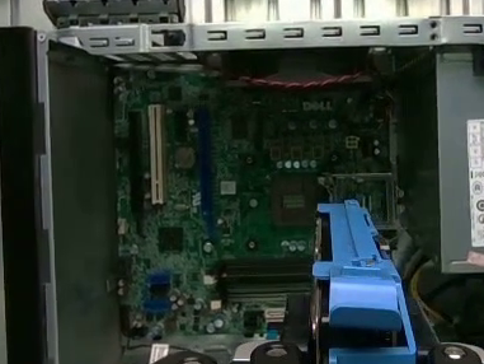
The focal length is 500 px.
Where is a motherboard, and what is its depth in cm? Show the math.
Position in the image: (226, 164)
Edge pixels: (119, 205), (397, 199)
Span in the image = √((397 − 119)² + (205 − 199)²) = 278 px
True span ≈ 24.3 cm
Depth = focal length × true span ÷ span in the image = 500 × 24.3 ÷ 278 = 43.7 cm
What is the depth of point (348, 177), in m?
0.441
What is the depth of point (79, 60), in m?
0.363
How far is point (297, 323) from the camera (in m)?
0.129
